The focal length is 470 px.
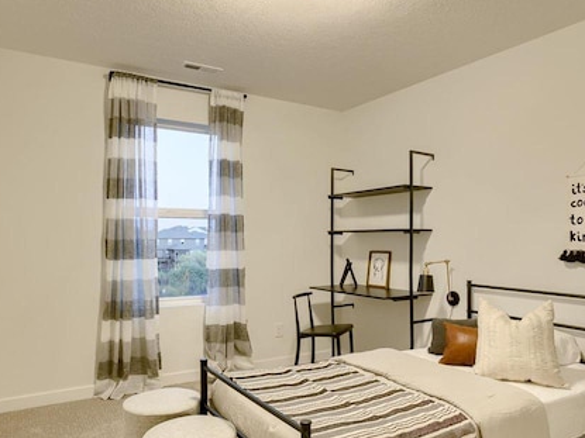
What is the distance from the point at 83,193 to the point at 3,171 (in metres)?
0.57

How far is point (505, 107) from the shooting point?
11.6 ft

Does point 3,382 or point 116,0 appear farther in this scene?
point 3,382

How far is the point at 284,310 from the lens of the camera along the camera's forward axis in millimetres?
4879

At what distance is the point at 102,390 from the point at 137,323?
60 cm

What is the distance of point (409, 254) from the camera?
13.8 ft

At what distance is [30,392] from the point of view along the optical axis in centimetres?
374

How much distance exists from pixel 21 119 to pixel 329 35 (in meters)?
2.44

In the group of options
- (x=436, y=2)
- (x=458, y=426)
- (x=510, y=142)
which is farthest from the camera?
(x=510, y=142)

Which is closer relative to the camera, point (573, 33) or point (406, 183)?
point (573, 33)

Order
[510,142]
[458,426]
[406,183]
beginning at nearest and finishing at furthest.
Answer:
[458,426] < [510,142] < [406,183]

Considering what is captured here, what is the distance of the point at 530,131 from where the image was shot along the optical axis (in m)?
3.35

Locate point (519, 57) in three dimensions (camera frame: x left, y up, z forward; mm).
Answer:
(-1657, 1176, 3439)

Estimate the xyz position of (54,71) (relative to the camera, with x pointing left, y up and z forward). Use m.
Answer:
(1.88, 1.16, 3.94)

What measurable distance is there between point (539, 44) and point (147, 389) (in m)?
4.05

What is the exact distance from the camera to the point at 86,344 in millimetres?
3949

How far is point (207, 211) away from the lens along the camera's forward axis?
460 centimetres

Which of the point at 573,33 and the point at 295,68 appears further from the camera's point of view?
the point at 295,68

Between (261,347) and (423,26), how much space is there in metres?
3.23

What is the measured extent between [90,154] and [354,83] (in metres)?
2.36

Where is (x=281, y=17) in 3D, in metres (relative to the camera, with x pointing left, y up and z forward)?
(0.07, 1.29, 3.13)

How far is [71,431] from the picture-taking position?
10.7 ft

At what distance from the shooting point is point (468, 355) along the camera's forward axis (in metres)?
2.93
